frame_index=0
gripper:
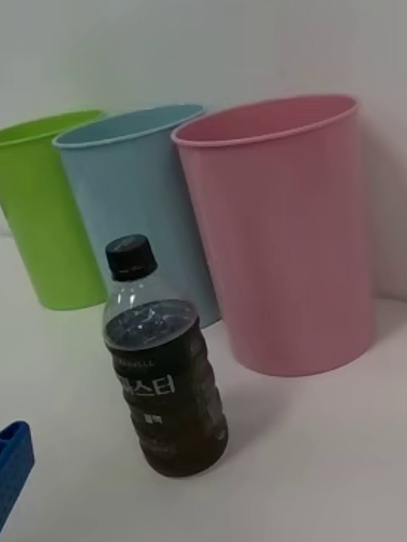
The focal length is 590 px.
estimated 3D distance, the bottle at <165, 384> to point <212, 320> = 254 mm
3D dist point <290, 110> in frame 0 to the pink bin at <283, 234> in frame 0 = 159 mm
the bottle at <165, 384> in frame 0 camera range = 402 mm
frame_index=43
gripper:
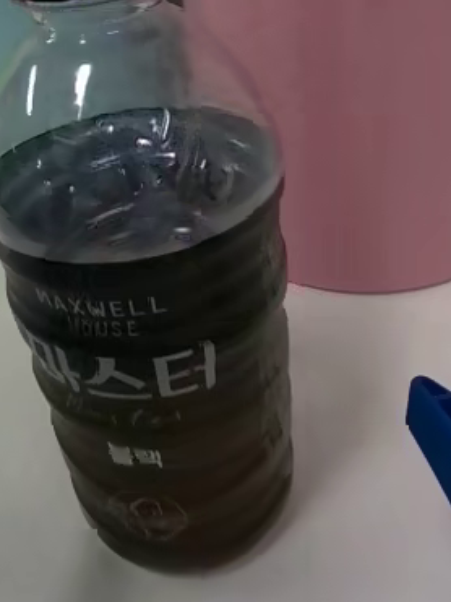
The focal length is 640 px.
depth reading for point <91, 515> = 189 mm
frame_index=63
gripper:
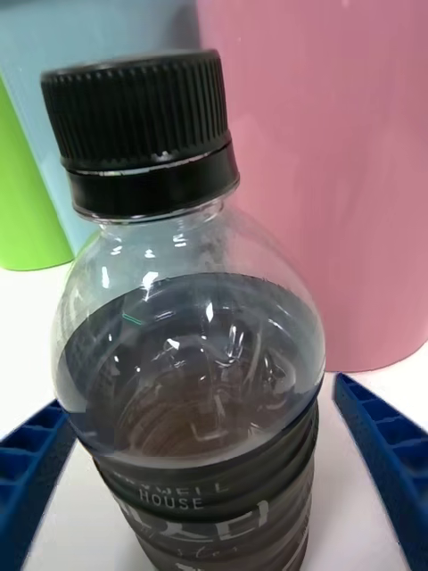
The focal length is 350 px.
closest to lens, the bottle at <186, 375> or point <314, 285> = the bottle at <186, 375>
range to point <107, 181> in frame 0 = 574 mm
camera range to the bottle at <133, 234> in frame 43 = 116 mm
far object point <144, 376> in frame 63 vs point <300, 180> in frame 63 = point <300, 180> in frame 63
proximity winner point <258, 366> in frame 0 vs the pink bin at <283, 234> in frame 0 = the pink bin at <283, 234> in frame 0
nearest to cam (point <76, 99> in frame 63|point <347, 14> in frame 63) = point <76, 99> in frame 63
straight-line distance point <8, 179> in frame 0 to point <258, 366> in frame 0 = 376 mm
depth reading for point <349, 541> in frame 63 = 151 mm
